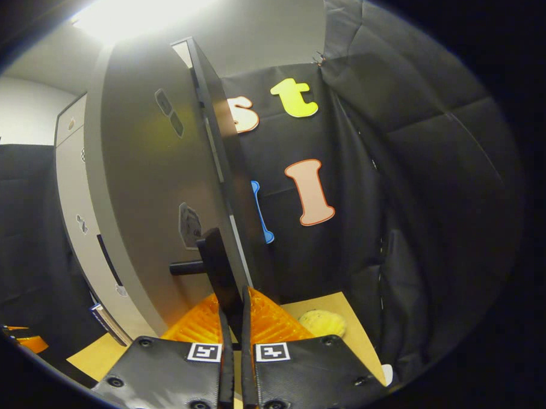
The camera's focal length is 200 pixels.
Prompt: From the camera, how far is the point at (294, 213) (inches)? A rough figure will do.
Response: 8 in.

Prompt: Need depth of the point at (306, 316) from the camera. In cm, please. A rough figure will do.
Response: 13 cm.

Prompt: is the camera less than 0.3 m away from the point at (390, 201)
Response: Yes.

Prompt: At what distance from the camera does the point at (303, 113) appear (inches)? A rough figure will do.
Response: 8 in.

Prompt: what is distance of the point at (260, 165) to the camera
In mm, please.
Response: 191 mm.

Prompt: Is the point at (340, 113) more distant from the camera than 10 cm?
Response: Yes.

